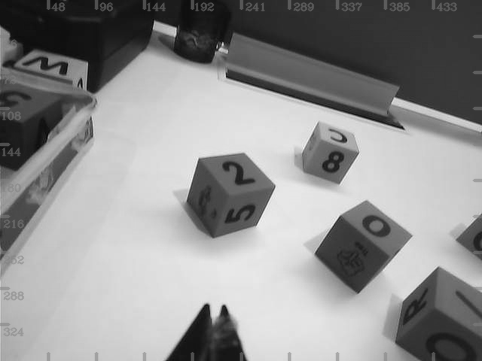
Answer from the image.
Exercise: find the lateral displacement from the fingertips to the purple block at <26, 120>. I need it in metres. 0.158 metres left
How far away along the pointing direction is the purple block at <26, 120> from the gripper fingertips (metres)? About 0.181 metres
